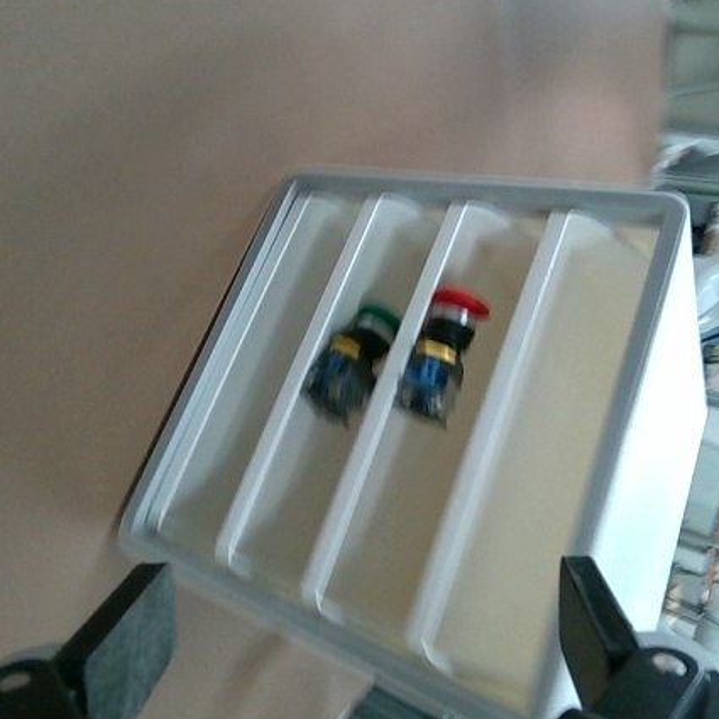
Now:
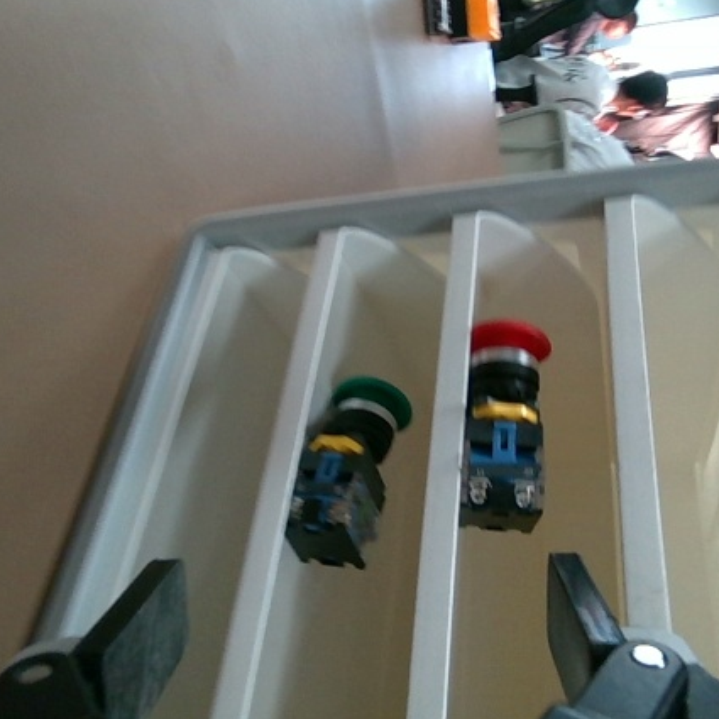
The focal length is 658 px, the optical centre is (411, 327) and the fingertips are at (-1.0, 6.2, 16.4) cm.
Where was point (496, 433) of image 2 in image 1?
[425, 365]
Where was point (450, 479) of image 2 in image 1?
[391, 388]
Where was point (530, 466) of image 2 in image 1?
[440, 390]
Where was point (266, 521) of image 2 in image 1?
[290, 385]
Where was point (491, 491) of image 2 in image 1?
[414, 400]
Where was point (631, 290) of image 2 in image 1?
[540, 284]
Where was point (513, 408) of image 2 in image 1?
[440, 352]
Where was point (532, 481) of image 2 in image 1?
[439, 400]
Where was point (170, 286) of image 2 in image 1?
[271, 216]
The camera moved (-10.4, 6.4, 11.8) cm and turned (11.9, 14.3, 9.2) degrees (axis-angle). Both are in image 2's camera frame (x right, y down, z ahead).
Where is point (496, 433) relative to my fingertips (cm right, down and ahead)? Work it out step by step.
Match in image 1: (425, 365)
Lens distortion: small
Corrected for the turn = (425, 365) rotated by (-11.9, -14.3, -9.2) degrees = (274, 520)
Disparity in x = 274 - 496 = -222 px
Pixels from centre = 274 - 411 = -137 px
Depth = (focal length * move right - pixels from centre * move ahead) / disparity = (658 * (-10.4) - (-137) * 11.8) / (-222) = (-6843.2 - (-1616.6)) / (-222) = -5226.6 / (-222) = 23.5 cm
Right of the camera = (x - centre x) * depth / focal length = (496 - 411) * 23.5 / 658 = 3.0 cm
Down from the camera = (y - centre y) * depth / focal length = (433 - 327) * 23.5 / 658 = 3.8 cm
From the fingertips = (right, down, depth) - fingertips = (3.0, 3.8, 23.5) - (-1.0, 6.2, 16.4) = (4.0, -2.4, 7.1) cm
If I closed now, would that point be between the fingertips? no
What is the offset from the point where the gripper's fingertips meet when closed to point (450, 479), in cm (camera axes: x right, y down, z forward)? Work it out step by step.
Match in image 1: (391, 388)
Lens distortion: small
Corrected for the turn = (391, 388) rotated by (-11.9, -14.3, -9.2) degrees = (240, 553)
Disparity in x = 240 - 450 = -210 px
Pixels from centre = 240 - 411 = -171 px
Depth = (focal length * move right - pixels from centre * move ahead) / disparity = (658 * (-10.4) - (-171) * 11.8) / (-210) = (-6843.2 - (-2017.8)) / (-210) = -4825.4 / (-210) = 23.0 cm
Right of the camera = (x - centre x) * depth / focal length = (450 - 411) * 23.0 / 658 = 1.4 cm
Down from the camera = (y - centre y) * depth / focal length = (479 - 327) * 23.0 / 658 = 5.3 cm
From the fingertips = (right, down, depth) - fingertips = (1.4, 5.3, 23.0) - (-1.0, 6.2, 16.4) = (2.4, -0.9, 6.6) cm
If I closed now, would that point be between the fingertips? no
